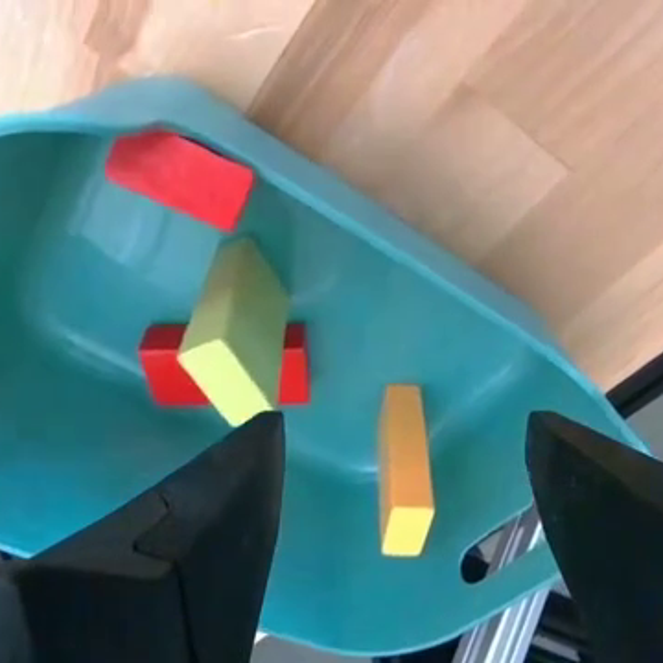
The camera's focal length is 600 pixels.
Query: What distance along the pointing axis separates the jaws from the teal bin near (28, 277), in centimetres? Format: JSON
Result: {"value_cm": 10.9}
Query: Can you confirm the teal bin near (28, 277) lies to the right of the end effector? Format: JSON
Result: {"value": false}
